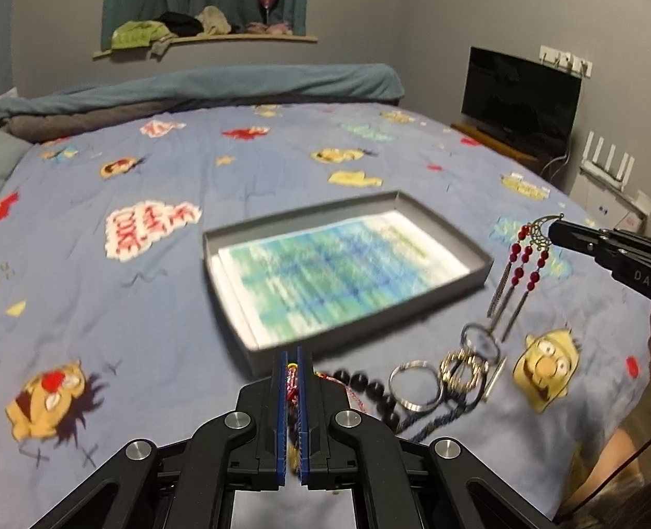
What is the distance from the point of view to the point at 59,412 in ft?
0.571

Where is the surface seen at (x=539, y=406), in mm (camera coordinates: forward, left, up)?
(241, -216, -134)

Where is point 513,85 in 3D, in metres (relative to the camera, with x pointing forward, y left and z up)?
(1.268, -1.009, 0.938)

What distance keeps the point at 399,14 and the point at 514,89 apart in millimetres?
1436

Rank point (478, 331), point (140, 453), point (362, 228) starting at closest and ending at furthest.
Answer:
point (140, 453)
point (478, 331)
point (362, 228)

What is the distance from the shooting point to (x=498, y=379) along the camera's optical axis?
0.258 m

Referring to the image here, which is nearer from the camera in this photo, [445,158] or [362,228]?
[362,228]

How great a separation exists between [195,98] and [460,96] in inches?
66.41

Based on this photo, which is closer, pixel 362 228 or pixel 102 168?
pixel 362 228

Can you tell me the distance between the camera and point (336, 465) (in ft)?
0.199

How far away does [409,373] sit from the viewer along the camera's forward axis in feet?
0.860

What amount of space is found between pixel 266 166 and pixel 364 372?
1.537 feet

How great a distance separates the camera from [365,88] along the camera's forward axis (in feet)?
3.995

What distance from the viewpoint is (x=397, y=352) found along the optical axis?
277mm

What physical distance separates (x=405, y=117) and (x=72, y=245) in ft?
3.715

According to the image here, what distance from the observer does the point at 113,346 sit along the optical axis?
248mm

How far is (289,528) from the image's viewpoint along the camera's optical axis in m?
0.158

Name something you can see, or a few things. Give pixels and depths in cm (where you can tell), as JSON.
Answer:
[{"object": "red-beaded earring", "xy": [522, 258]}, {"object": "textured gilt ring", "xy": [465, 370]}, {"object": "shallow grey box", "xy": [475, 268]}, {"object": "bedspread", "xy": [86, 258], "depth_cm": 33.5}, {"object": "plain metal hoop", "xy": [413, 388]}, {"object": "dark blue braided cord", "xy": [429, 421]}]
